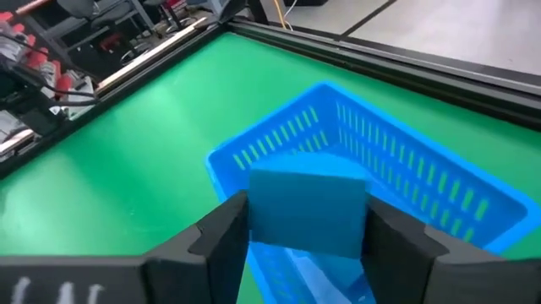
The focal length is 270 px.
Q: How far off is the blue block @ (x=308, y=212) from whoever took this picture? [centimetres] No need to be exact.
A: roughly 9 cm
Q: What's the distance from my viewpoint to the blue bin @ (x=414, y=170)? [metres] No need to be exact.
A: roughly 0.16 m
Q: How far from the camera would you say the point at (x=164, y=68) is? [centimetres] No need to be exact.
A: roughly 50 cm
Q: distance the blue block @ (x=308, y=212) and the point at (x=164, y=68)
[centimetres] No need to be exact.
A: roughly 50 cm
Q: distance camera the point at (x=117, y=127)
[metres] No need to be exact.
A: roughly 0.42 m
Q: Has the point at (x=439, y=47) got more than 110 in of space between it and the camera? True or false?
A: false
